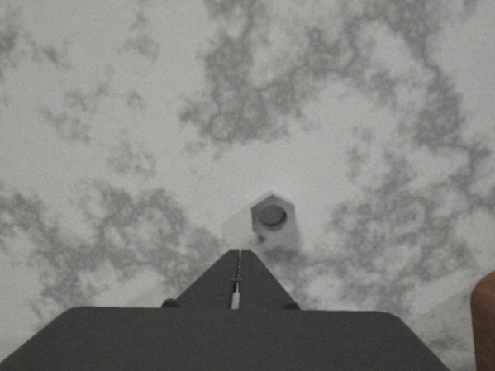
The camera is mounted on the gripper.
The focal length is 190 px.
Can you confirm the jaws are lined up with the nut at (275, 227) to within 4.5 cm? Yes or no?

Yes

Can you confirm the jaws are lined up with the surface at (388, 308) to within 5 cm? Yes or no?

No

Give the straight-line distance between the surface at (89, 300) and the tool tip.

About 13.2 cm

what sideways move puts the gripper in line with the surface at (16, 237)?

16.4 cm left

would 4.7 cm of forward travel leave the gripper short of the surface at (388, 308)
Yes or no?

No

